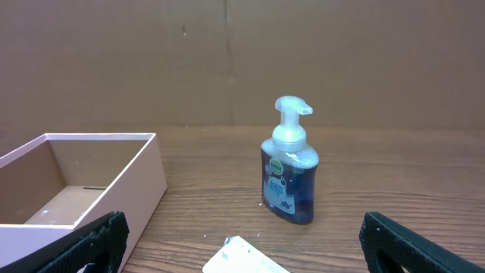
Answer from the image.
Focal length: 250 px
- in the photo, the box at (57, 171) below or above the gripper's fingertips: Above
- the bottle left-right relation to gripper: Right
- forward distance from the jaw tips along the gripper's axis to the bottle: 19 cm
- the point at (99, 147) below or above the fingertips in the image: Above
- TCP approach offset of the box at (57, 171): 27 cm
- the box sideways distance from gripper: Left: 31 cm
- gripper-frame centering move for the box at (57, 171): Left: 31 cm; down: 15 cm
